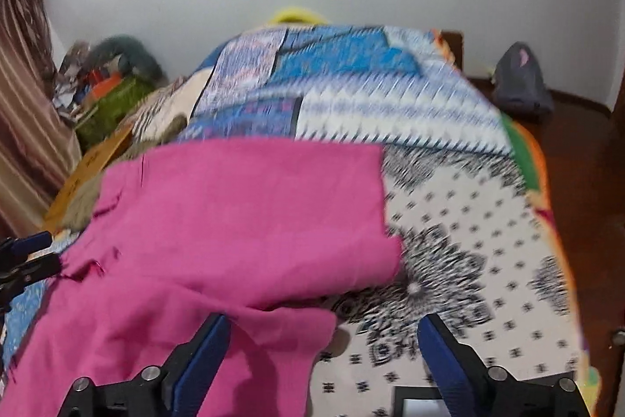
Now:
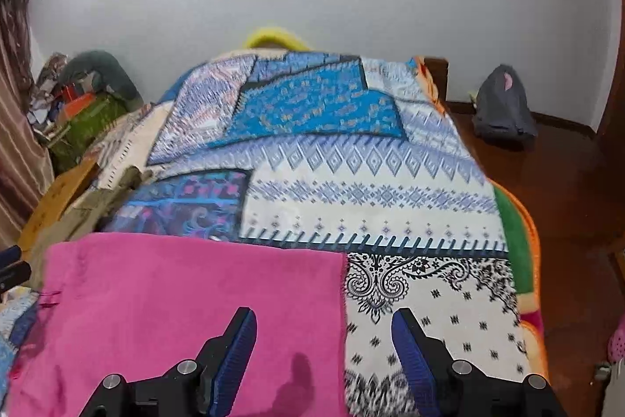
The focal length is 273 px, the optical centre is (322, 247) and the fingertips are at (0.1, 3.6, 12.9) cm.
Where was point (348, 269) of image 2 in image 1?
[384, 156]
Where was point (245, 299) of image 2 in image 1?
[300, 176]
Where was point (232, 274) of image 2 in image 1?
[289, 159]
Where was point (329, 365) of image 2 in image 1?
[373, 220]
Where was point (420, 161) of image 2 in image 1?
[436, 90]
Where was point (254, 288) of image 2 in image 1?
[306, 169]
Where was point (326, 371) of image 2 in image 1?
[370, 225]
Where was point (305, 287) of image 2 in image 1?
[349, 167]
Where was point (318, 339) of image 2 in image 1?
[362, 202]
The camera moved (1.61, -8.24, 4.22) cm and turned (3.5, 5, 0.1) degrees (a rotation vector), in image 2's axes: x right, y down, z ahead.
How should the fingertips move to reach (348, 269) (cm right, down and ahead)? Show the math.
Same point in image 1: (384, 156)
Lens distortion: small
With the camera's turn undone = (384, 156) rotated by (-3.5, -5, -0.1) degrees = (358, 175)
Parallax in y = 175 - 269 = -94 px
Pixels from centre = 175 - 247 = -72 px
Depth = (focal length * move down - pixels from centre * move ahead) / parallax = (273 * (-8.24) - (-72) * 4.22) / (-94) = (-2249.52 - (-303.84)) / (-94) = -1945.68 / (-94) = 20.7 cm
Right of the camera = (x - centre x) * depth / focal length = (348 - 322) * 20.7 / 273 = 2.0 cm
Down from the camera = (y - centre y) * depth / focal length = (269 - 247) * 20.7 / 273 = 1.7 cm
From the fingertips = (right, down, depth) - fingertips = (2.0, 1.7, 20.7) - (0.1, 3.6, 12.9) = (1.9, -1.9, 7.8) cm
Between the fingers? no
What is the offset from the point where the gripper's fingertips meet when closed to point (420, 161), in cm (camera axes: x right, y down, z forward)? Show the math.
Same point in image 1: (436, 90)
Lens distortion: too large to triangulate
Depth by eye: about 22.9 cm
Right of the camera: about 9.0 cm
Down from the camera: about -7.9 cm
From the fingertips = (right, down, depth) - fingertips = (9.0, -7.9, 22.9) - (0.1, 3.6, 12.9) = (8.9, -11.5, 10.0) cm
Between the fingers? no
